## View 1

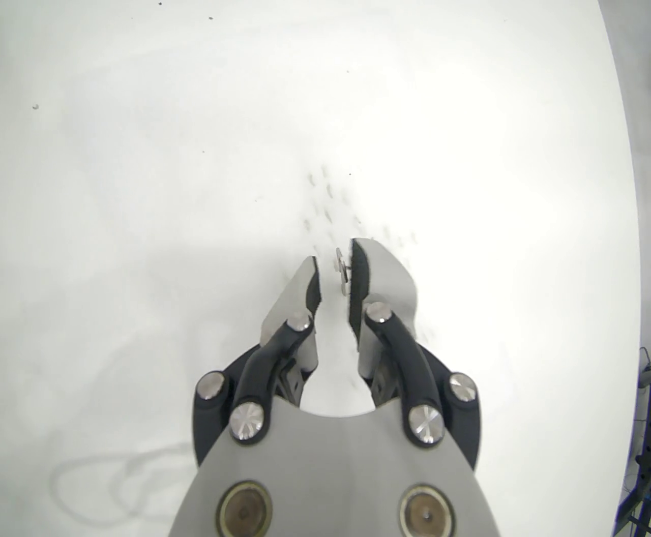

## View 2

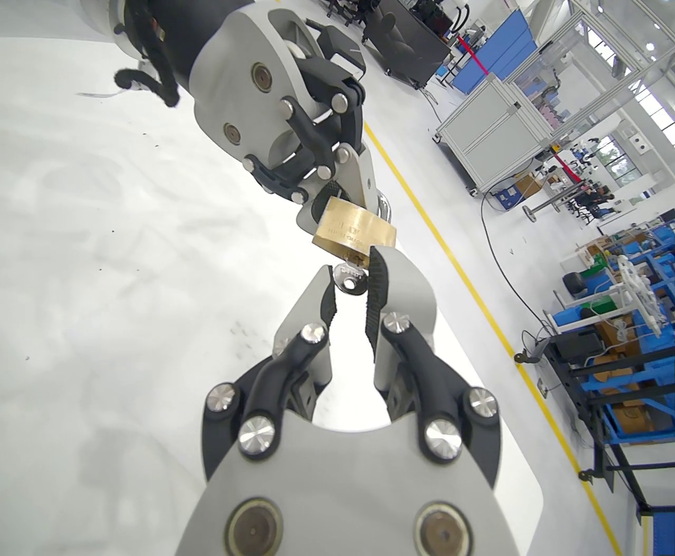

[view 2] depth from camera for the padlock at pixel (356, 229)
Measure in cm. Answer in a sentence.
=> The z-distance from the camera to the padlock at pixel (356, 229) is 14.0 cm.
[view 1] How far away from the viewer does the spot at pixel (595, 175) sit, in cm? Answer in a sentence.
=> The distance between the camera and the spot at pixel (595, 175) comes out to 20.0 cm.
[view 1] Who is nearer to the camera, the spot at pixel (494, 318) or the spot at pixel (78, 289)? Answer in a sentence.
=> Checking the spot at pixel (494, 318) against the spot at pixel (78, 289), the one with less depth is the spot at pixel (78, 289).
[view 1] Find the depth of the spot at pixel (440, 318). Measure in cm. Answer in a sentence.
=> The distance between the camera and the spot at pixel (440, 318) comes out to 16.1 cm.
